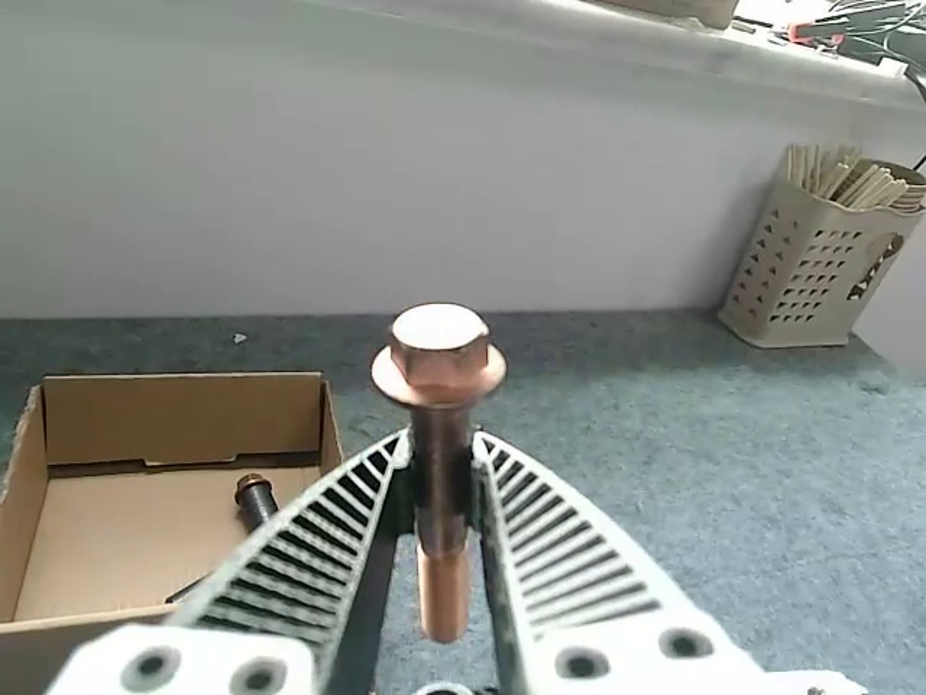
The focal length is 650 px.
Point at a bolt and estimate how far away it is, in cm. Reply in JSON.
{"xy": [440, 435], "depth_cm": 11.5}
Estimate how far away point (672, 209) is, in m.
0.612
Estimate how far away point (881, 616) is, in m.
0.400
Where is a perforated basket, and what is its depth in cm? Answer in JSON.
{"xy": [825, 245], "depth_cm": 61.1}
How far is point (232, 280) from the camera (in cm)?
50.6
